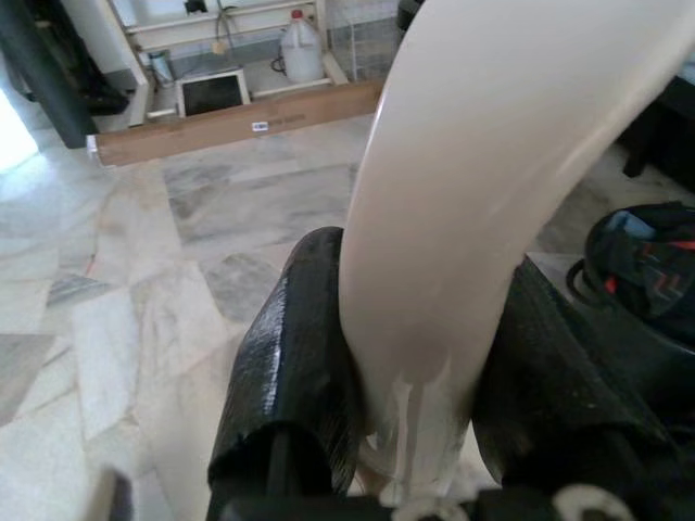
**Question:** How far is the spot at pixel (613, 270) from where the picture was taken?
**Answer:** 66.3 centimetres.

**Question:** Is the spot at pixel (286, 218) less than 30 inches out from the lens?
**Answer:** No.

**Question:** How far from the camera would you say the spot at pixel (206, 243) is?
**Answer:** 110.5 centimetres.

